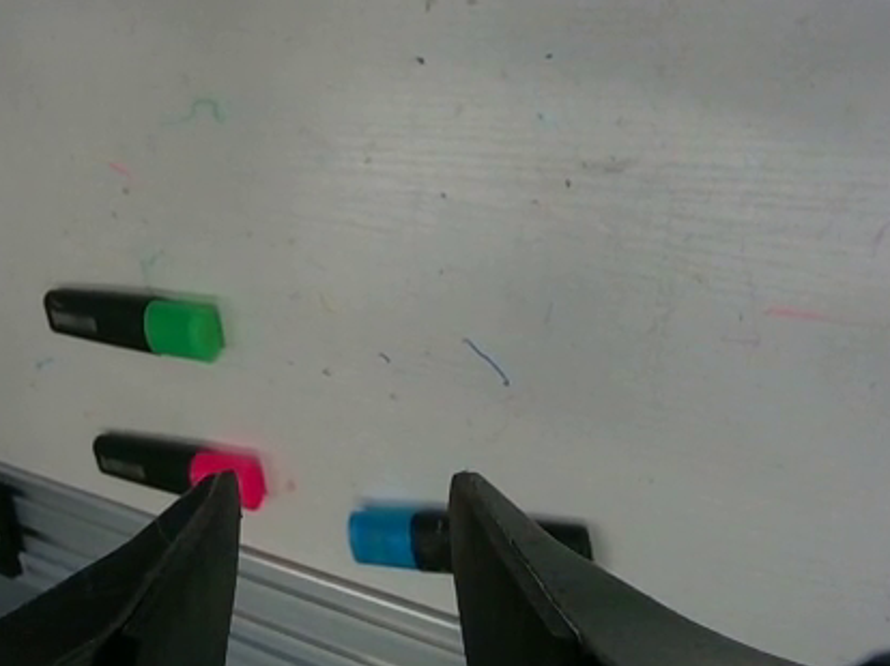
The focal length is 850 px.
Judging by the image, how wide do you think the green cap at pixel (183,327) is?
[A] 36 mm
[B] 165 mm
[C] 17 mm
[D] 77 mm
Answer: [A]
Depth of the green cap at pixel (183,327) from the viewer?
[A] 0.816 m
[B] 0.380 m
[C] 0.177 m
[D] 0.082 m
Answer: [B]
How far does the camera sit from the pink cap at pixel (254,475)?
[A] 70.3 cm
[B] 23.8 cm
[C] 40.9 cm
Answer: [C]
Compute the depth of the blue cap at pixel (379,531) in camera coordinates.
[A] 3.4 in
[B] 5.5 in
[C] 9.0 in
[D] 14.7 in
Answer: [D]
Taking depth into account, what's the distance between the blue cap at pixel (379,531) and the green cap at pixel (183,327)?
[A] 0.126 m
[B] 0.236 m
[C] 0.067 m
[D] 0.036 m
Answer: [A]
